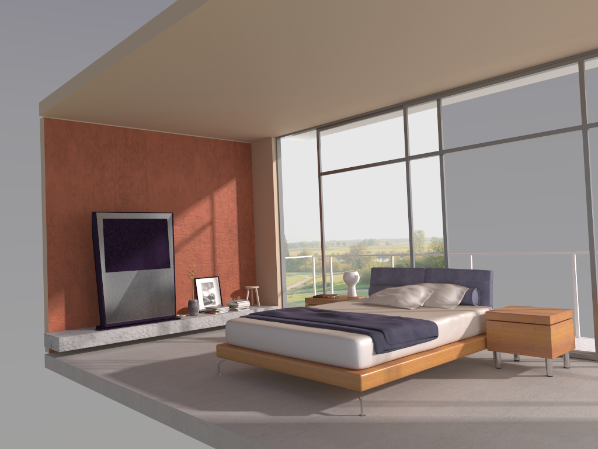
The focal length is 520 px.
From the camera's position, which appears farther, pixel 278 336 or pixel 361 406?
pixel 278 336

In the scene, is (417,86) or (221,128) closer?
(417,86)

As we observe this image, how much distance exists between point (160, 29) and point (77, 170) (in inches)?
138

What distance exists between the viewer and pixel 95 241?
696 cm

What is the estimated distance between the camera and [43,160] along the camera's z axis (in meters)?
6.98

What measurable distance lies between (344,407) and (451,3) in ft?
10.9

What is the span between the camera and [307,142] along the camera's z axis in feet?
85.3

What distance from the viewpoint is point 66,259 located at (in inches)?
278

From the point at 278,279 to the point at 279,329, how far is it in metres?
4.13

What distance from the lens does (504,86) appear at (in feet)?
21.1

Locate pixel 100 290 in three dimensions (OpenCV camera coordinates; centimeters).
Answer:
(-265, 88, 692)

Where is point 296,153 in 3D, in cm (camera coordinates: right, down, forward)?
(-10, -356, 2596)

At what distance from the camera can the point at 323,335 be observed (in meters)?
4.29

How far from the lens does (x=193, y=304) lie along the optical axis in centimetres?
789

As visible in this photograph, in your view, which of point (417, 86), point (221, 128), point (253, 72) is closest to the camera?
point (253, 72)

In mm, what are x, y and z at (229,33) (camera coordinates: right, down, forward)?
(-603, -1654, 4478)

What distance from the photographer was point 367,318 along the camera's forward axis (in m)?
4.80

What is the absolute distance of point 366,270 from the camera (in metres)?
25.9

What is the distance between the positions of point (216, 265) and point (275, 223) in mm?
1221

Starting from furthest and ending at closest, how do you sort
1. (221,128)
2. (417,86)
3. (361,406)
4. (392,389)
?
(221,128), (417,86), (392,389), (361,406)

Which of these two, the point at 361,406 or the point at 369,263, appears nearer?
the point at 361,406

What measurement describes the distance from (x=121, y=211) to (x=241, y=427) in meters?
4.74

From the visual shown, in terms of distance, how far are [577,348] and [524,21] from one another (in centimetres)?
343
